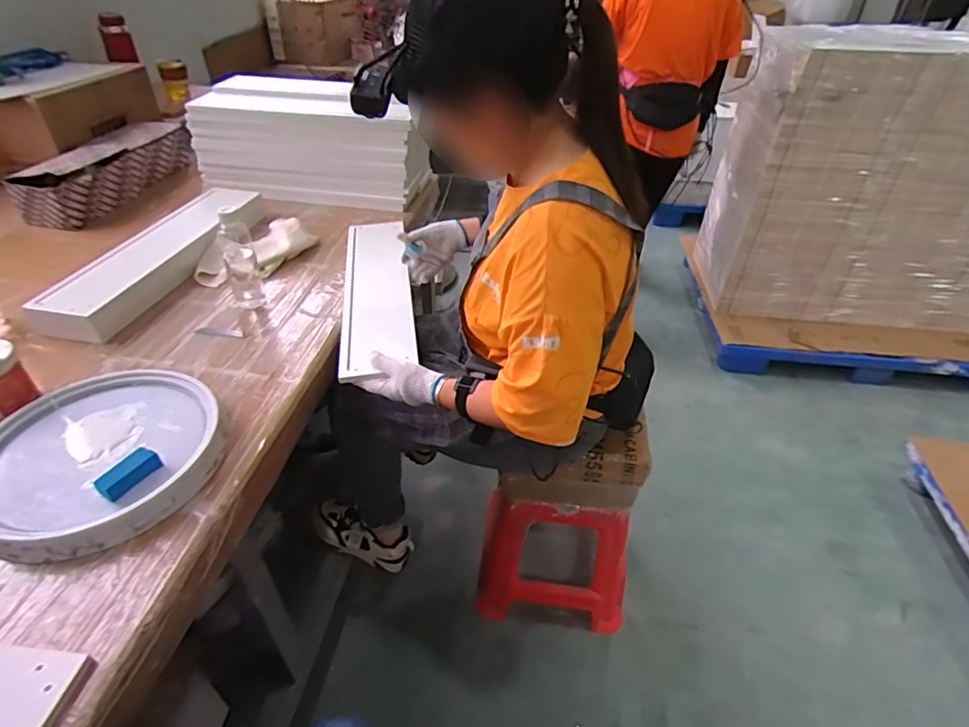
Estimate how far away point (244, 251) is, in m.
0.923
